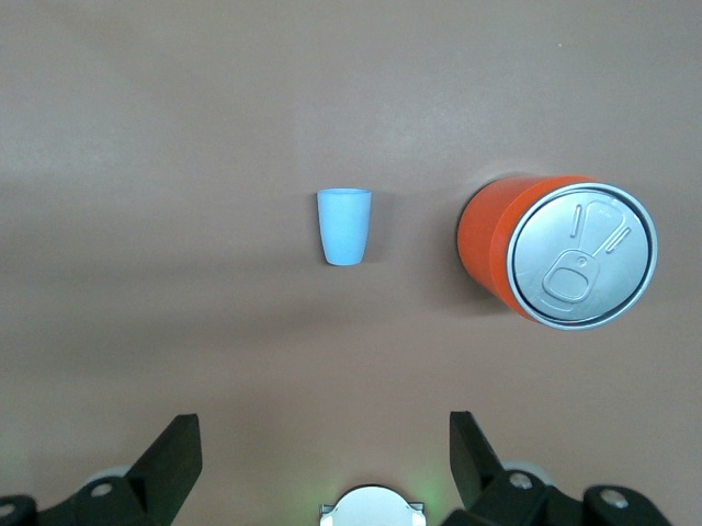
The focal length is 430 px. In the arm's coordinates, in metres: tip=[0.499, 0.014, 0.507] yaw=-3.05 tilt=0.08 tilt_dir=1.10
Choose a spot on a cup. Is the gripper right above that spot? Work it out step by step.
Cup: pixel (344, 207)
Spot straight below the gripper: (356, 248)
Error right in the picture ~ -0.015 m
Error up in the picture ~ 0.061 m
Picture right, in the arm's axes = (cos(yaw), sin(yaw)) = (cos(-3.05), sin(-3.05)) = (-0.996, -0.091)
Picture up, in the arm's axes = (-sin(yaw), cos(yaw)) = (0.091, -0.996)
Move = error right * picture right + error up * picture up = -0.015 * (-0.996, -0.091) + 0.061 * (0.091, -0.996) = (0.020, -0.059) m
Goal = tip + move = (0.499, 0.014) + (0.020, -0.059) = (0.519, -0.045) m
Distance to move = sqrt(0.020**2 + (-0.059)**2) = 0.062 m
Lined up (within 0.02 m)? 0.062 >= 0.02, so no
